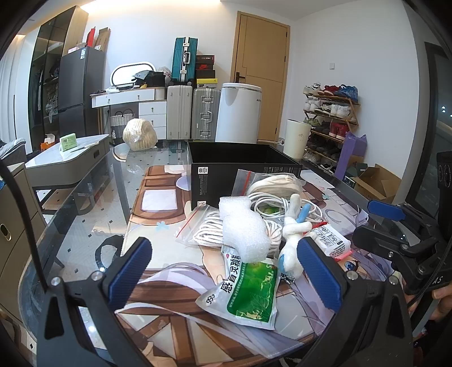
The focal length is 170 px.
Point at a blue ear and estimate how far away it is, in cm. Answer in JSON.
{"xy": [304, 213], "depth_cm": 19.7}
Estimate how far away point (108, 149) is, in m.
1.093
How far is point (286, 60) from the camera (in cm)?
212.0
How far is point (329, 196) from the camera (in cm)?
33.9
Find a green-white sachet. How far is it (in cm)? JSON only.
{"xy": [249, 288], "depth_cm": 13.6}
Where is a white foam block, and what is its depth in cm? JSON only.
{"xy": [243, 229], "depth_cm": 15.0}
